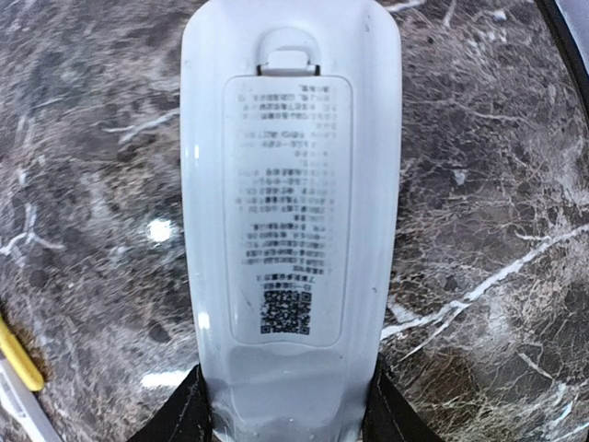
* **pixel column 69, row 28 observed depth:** 173 mm
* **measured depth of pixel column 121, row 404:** 190 mm
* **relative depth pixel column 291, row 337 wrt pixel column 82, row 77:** -107 mm
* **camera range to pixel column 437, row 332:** 150 mm
